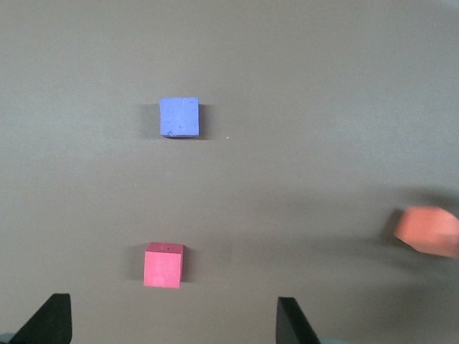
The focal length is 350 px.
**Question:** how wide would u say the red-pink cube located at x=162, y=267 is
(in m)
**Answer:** roughly 0.059 m

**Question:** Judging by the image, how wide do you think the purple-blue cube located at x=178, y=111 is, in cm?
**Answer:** roughly 6.0 cm

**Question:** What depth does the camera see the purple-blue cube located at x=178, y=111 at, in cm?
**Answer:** roughly 55.2 cm

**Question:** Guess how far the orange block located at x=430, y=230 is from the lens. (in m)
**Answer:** roughly 0.537 m

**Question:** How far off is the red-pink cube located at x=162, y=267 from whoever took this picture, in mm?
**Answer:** roughly 575 mm

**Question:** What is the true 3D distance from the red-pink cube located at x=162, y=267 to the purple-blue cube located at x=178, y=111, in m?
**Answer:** roughly 0.254 m

